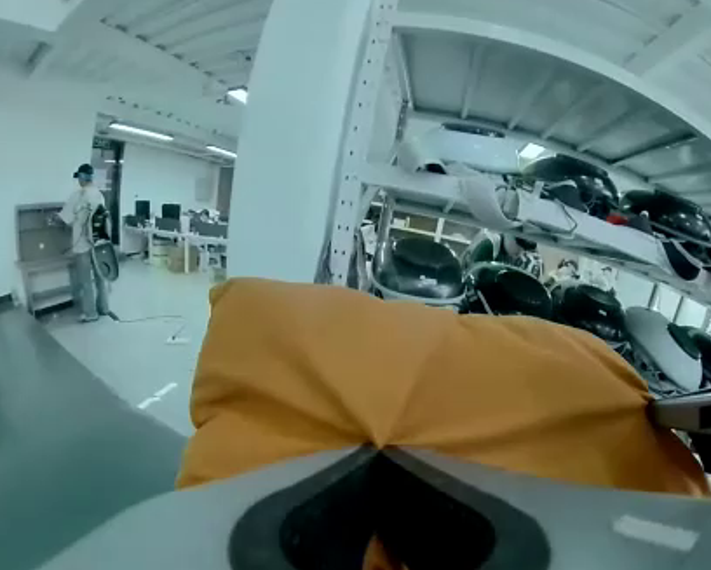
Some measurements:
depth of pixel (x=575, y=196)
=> 0.484 m.
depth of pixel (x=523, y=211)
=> 0.471 m.
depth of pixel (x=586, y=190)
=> 0.512 m.
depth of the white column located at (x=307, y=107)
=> 0.514 m.
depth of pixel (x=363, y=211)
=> 0.688 m.
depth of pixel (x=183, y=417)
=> 1.410 m.
